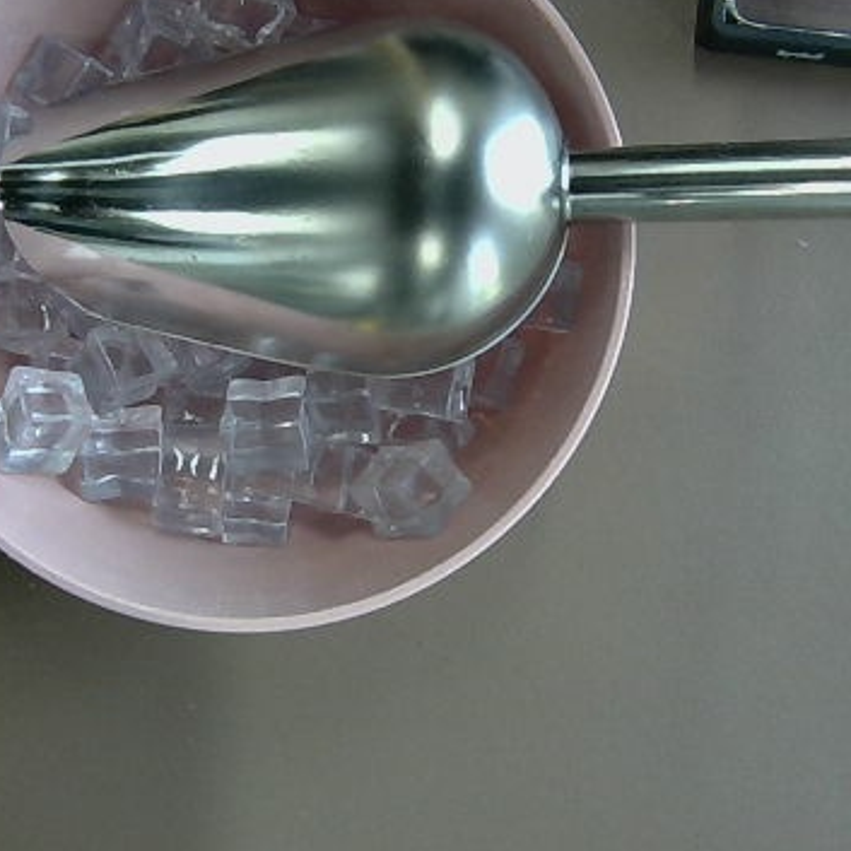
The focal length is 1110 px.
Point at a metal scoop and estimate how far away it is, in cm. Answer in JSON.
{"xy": [355, 208], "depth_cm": 27.3}
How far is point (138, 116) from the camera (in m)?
0.292
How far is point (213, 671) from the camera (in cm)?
37.7
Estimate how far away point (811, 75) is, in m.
0.391
